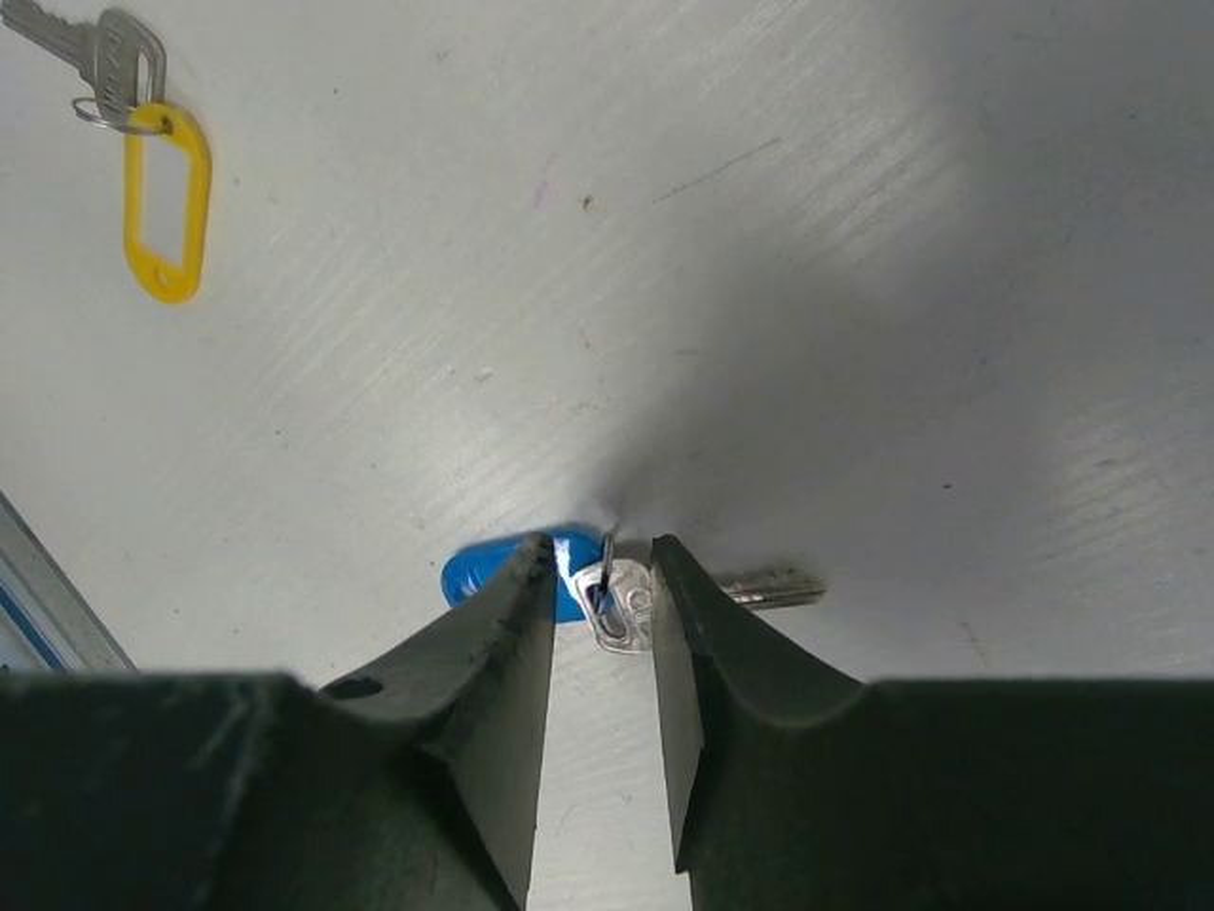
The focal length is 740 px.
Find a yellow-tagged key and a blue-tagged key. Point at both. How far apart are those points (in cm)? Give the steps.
Yellow-tagged key: at (171, 162), depth ≈ 17.1 cm
Blue-tagged key: at (575, 545), depth ≈ 16.1 cm
Offset across the image ≈ 13.0 cm
Depth offset = 17.1 - 16.1 = 1.0 cm
Straight-line distance = √(offset across the image² + depth offset²) = √(13.0² + 1.0²) = 13.0 cm
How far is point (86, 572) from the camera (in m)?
0.26
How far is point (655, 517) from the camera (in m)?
0.15
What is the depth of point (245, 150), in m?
0.16
